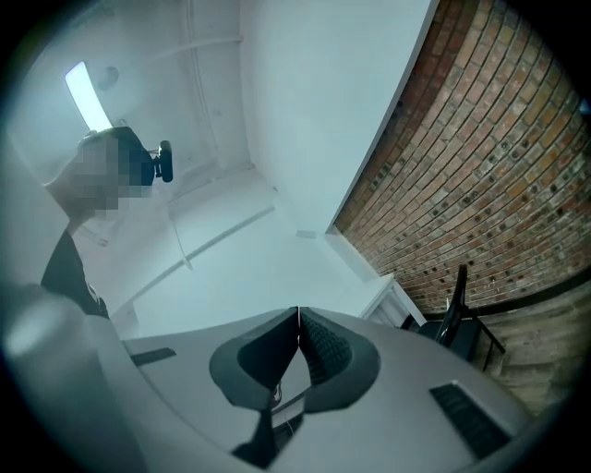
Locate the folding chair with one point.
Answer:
(462, 328)

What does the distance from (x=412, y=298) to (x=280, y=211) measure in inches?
66.90

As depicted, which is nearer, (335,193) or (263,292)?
(335,193)

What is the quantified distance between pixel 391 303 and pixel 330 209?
1128 millimetres

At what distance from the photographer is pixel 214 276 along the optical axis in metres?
1.28

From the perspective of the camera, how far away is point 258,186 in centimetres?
181.7

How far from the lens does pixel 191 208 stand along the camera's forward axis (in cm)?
155.6

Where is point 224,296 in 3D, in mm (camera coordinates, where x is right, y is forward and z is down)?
(-719, 1219, 540)

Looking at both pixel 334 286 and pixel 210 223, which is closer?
pixel 334 286

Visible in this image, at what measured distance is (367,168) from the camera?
81.6 centimetres

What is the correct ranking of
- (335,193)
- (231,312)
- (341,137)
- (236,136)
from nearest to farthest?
(341,137)
(335,193)
(231,312)
(236,136)

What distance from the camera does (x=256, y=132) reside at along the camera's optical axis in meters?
1.36

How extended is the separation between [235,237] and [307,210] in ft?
2.81

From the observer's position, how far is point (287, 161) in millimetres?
1242

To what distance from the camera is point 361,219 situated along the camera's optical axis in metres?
1.12

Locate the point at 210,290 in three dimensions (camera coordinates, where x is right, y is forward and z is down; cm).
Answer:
(-88.6, 121.8, 49.7)

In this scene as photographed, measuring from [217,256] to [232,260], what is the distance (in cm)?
17.8

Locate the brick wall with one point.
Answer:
(488, 165)

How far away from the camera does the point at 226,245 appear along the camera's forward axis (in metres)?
1.43
